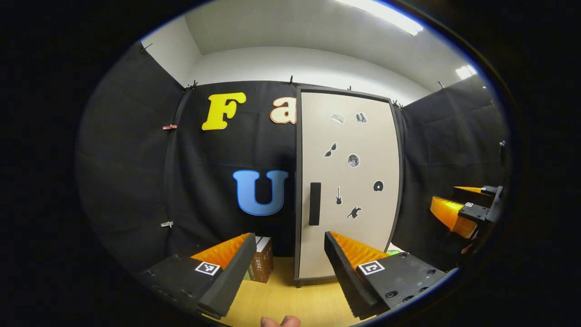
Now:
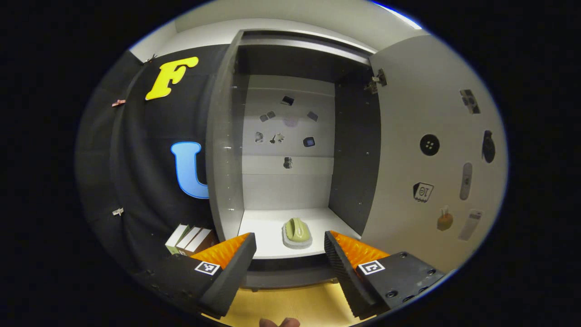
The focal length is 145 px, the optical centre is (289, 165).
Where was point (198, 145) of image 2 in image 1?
[257, 173]
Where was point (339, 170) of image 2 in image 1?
hidden
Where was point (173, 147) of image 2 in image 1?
[235, 173]
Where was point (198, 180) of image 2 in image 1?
[256, 201]
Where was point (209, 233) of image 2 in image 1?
[268, 241]
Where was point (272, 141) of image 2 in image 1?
hidden
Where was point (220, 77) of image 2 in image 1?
[300, 135]
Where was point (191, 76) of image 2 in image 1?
[244, 112]
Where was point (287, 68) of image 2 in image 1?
hidden
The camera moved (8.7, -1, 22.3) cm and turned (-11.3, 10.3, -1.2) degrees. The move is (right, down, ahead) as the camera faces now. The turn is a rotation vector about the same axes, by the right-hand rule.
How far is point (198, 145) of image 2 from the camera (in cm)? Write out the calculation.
Match in image 1: (257, 173)
Lens distortion: too large to triangulate
Depth ≈ 57.7 cm
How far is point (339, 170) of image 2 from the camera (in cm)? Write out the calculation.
Match in image 1: hidden, so can't triangulate
Depth ≈ 53.2 cm
